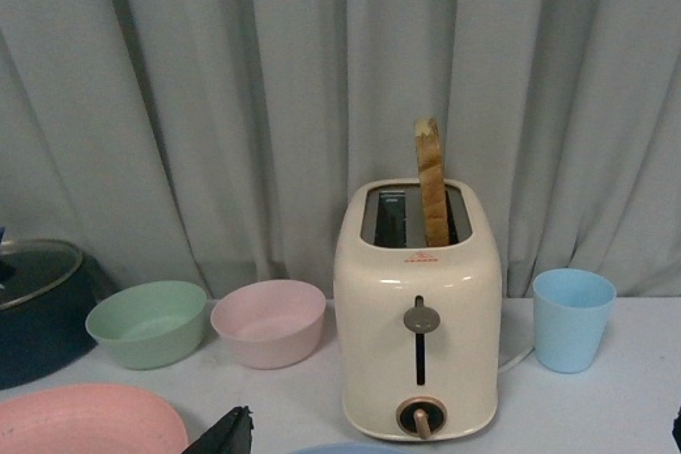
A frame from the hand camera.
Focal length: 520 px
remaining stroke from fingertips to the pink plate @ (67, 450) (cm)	22.6
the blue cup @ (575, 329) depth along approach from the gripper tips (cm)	31.5
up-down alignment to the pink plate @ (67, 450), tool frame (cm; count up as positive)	-25.6
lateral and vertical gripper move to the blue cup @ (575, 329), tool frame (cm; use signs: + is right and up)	(14.9, -19.4)
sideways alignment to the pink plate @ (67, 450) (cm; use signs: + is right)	-28.4
